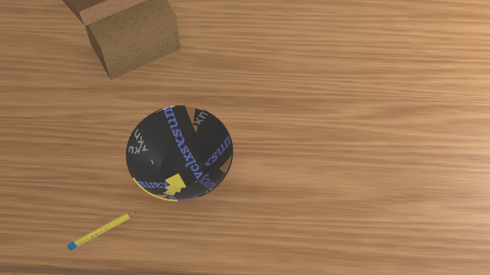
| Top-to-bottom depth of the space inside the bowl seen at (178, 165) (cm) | 4.4 cm |
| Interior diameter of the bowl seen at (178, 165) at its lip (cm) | 11.9 cm |
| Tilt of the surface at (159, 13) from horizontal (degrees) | 0 deg |
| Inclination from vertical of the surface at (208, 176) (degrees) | 40 deg |
